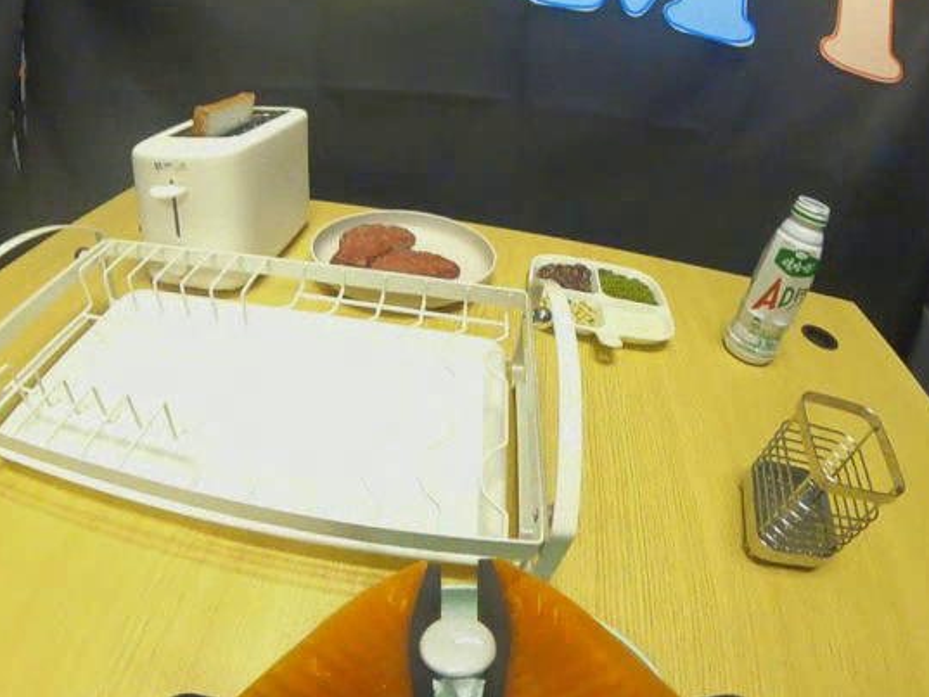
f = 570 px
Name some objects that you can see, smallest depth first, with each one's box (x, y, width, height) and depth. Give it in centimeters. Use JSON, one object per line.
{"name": "metal wire basket", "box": [742, 391, 165, 176], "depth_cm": 36.4}
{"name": "white divided tray", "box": [0, 289, 510, 247], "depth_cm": 37.7}
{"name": "white toaster", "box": [131, 106, 179, 148], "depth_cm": 45.7}
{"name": "bread slice", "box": [192, 92, 64, 45], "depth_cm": 47.5}
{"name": "white plate", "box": [528, 253, 147, 93], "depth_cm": 55.0}
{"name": "brown meat patty", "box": [330, 223, 85, 43], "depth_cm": 59.2}
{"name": "white plate", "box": [310, 209, 187, 75], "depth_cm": 62.0}

